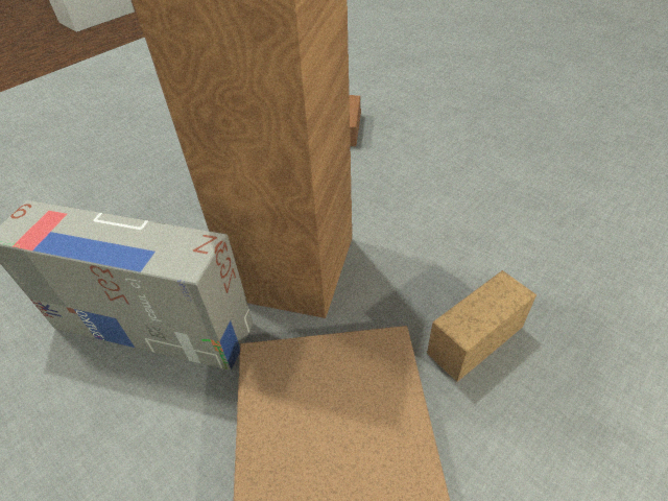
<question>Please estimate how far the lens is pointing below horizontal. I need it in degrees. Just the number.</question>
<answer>47</answer>
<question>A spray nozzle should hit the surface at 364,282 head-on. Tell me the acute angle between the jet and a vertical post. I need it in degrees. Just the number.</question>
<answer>0</answer>
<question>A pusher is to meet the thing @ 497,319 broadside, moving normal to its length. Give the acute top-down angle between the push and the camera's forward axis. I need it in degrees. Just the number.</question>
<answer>38</answer>
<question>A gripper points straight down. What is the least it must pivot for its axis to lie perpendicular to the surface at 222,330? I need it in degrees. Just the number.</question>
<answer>90</answer>
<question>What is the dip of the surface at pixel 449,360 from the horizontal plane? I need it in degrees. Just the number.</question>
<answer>90</answer>
